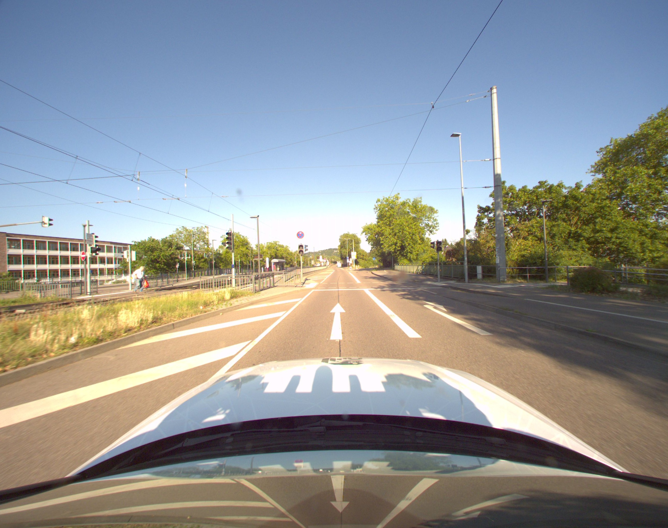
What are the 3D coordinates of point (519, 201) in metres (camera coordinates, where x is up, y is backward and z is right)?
(5.22, -21.71, 15.74)

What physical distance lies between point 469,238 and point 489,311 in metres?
14.3

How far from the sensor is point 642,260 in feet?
57.9

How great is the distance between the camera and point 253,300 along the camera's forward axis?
1014 centimetres

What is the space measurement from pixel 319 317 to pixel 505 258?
505 inches

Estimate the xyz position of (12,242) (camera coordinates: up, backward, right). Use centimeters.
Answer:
(529, -6744, -8812)

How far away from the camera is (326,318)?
23.6ft

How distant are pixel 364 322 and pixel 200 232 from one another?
5770 centimetres

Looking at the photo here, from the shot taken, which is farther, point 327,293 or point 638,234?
point 638,234

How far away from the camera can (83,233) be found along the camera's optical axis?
16096 millimetres

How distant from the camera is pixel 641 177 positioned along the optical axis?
22.4m

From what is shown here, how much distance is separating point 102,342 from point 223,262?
71976 millimetres

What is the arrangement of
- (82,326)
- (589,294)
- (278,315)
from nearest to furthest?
(82,326) → (278,315) → (589,294)

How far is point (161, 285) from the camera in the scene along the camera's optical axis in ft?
76.5

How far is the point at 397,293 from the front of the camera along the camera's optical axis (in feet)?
42.3

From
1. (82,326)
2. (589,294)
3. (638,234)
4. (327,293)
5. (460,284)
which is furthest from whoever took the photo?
(638,234)

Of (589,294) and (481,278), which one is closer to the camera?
(589,294)

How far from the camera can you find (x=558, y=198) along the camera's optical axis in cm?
2019

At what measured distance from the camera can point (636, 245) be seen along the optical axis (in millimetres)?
21552

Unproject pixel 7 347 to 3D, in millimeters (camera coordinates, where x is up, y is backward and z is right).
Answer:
(-1303, -3866, -5116)

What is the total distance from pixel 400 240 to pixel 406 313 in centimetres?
4169

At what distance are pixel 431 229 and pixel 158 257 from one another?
48.9 meters

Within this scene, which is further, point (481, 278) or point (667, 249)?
point (667, 249)
